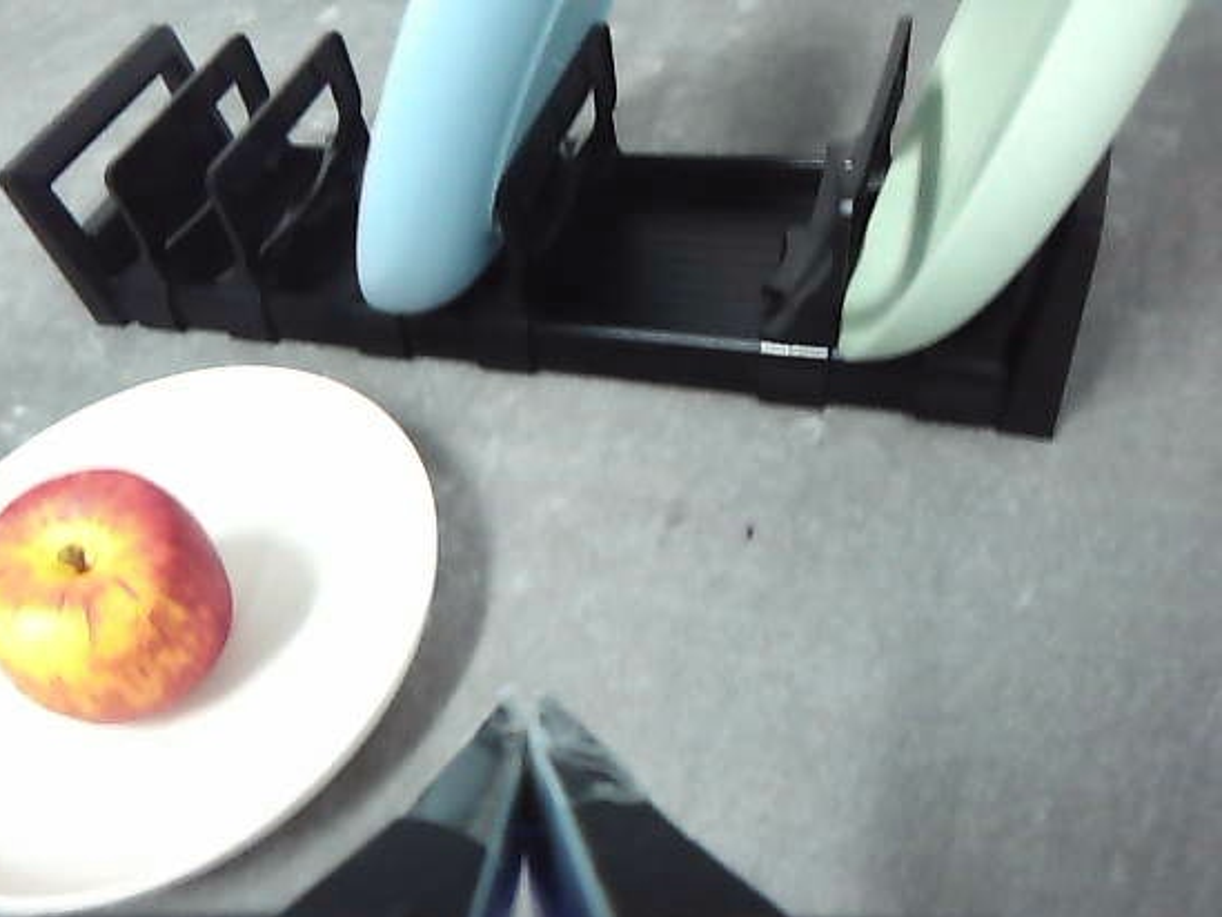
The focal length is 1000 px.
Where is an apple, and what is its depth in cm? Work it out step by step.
Location: (99, 593)
Edge pixels: (8, 505), (193, 689)
Apparent size = sqrt((193 - 8)^2 + (689 - 505)^2) = 261 px
Actual size ≈ 7.5 cm
Distance from the camera = focal length * actual size / apparent size = 1000 * 7.5 / 261 = 28.7 cm
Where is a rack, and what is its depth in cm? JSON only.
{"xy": [691, 288], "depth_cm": 38.5}
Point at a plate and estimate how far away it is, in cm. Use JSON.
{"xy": [310, 488], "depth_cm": 36.1}
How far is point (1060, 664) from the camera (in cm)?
26.9
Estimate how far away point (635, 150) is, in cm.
45.7
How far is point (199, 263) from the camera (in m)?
0.438
